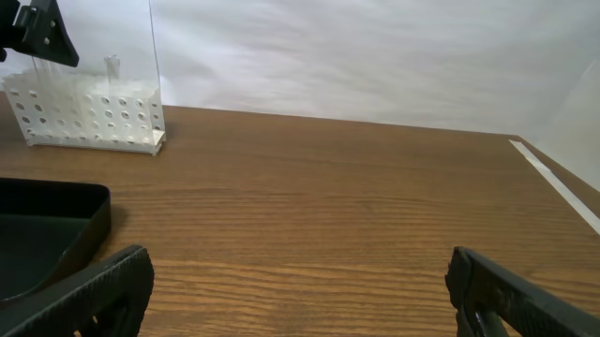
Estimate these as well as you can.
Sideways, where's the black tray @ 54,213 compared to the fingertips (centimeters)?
My estimate is 27 cm left.

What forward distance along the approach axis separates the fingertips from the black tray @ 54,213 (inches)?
Around 6 in forward.

